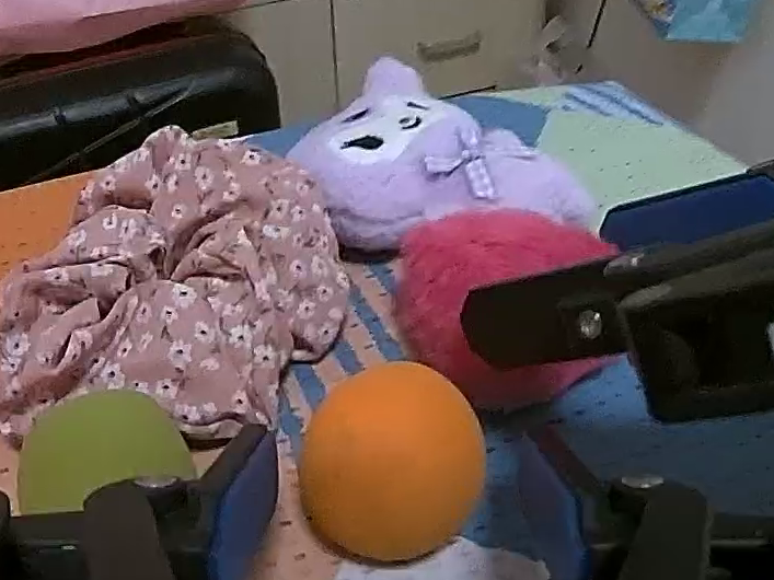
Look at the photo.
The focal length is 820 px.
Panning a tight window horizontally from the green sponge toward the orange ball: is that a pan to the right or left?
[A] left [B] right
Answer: B
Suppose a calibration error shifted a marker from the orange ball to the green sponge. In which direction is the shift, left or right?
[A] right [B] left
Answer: B
